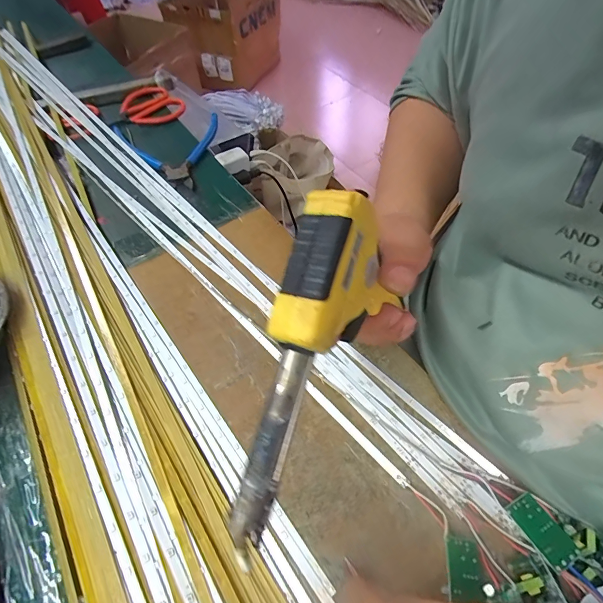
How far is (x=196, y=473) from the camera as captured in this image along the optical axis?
24.4 centimetres

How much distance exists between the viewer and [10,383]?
0.288 m

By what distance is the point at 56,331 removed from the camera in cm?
29.5

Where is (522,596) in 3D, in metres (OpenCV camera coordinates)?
(0.120, 0.161, 0.204)

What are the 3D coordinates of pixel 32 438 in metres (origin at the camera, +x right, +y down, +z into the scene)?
(-0.188, 0.096, 0.262)

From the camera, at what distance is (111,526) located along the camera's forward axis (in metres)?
0.220

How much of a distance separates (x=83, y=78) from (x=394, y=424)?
26.61 inches

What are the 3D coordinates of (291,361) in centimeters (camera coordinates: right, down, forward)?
(-0.5, 2.8, 17.6)

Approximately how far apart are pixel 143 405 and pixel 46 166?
0.314 m

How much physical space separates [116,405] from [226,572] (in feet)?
0.431

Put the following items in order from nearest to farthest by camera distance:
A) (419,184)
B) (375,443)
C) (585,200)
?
1. (585,200)
2. (375,443)
3. (419,184)

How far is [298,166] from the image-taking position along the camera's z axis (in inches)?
34.79

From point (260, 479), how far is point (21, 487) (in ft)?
0.622

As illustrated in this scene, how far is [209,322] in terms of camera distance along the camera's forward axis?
31.9 centimetres

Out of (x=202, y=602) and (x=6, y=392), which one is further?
(x=6, y=392)

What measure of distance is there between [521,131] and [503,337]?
0.419ft

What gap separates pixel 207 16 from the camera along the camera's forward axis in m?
1.653

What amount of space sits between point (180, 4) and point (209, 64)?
243mm

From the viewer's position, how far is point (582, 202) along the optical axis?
19.3cm

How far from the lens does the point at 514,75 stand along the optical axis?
0.724ft

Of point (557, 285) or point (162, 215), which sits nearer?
point (557, 285)

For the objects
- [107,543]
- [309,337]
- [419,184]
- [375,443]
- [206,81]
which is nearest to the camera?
[309,337]

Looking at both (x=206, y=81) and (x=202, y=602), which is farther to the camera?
(x=206, y=81)
